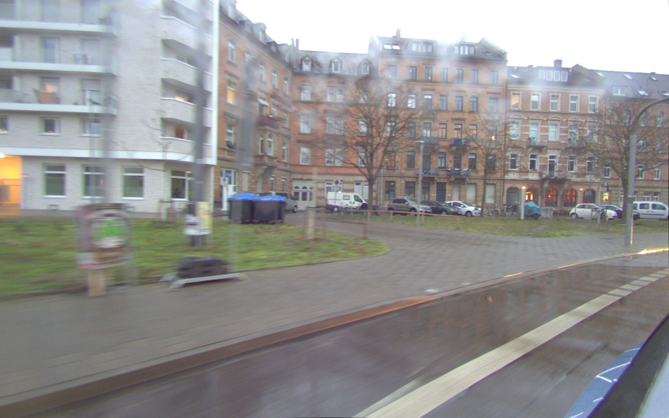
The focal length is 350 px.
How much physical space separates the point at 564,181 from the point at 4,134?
55.9 metres

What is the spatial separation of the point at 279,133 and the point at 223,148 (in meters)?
9.52

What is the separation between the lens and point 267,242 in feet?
34.7

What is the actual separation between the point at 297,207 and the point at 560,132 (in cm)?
3421

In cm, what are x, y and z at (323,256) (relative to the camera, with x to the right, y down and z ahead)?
(-16, 125, 872)

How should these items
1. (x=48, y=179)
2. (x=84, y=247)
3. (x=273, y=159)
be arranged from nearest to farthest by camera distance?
(x=84, y=247)
(x=48, y=179)
(x=273, y=159)

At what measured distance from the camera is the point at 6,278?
210 inches

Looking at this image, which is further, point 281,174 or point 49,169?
point 281,174

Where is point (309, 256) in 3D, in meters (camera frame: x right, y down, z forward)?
(-0.51, 1.24, 8.67)

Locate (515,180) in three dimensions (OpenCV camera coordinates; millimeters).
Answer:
(23022, -2919, 42998)

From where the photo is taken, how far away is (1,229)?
484 inches

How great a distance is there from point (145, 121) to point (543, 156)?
44.0 meters

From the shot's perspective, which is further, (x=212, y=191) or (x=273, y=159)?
(x=273, y=159)

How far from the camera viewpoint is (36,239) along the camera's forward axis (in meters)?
9.66

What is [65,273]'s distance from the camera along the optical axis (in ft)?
19.3

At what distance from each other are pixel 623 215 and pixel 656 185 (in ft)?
65.6

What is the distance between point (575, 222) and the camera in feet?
80.2

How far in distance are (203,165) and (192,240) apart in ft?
6.59

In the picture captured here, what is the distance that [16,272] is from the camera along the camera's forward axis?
231 inches

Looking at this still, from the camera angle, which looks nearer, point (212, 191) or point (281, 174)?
point (212, 191)

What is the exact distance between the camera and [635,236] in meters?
16.2

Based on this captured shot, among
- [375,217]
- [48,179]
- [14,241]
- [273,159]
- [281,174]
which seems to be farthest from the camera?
[281,174]

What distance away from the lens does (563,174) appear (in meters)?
43.5
